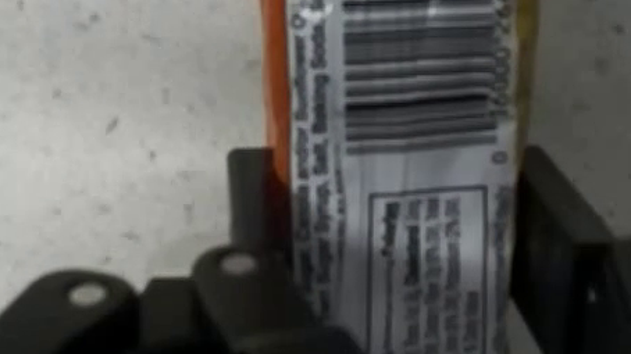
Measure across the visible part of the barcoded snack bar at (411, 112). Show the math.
Actual size ≈ 3.8 cm
Edge pixels: (269, 127), (526, 101)
Size in pixels = √((526 - 269)² + (127 - 101)²) = 258 px
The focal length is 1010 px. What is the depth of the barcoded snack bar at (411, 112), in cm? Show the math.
Depth = focal length · actual size / size in pixels = 1010 · 3.8 / 258 = 14.9 cm
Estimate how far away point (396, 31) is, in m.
0.143
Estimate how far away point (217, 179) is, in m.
0.222
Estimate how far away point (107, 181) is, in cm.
22.3
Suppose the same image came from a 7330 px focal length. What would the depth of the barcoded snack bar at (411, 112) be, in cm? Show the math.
Depth = focal length · actual size / size in pixels = 7330 · 3.8 / 258 = 108.0 cm
